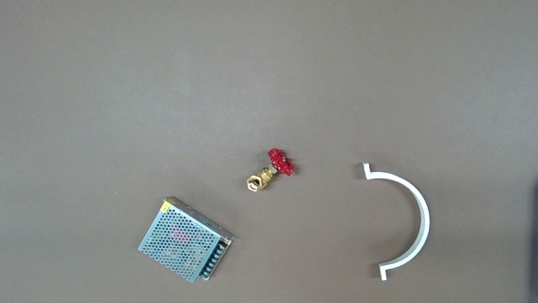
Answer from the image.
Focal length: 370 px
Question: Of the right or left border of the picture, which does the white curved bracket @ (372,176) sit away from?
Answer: Left

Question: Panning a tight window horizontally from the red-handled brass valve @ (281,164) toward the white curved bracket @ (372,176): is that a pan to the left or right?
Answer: Right

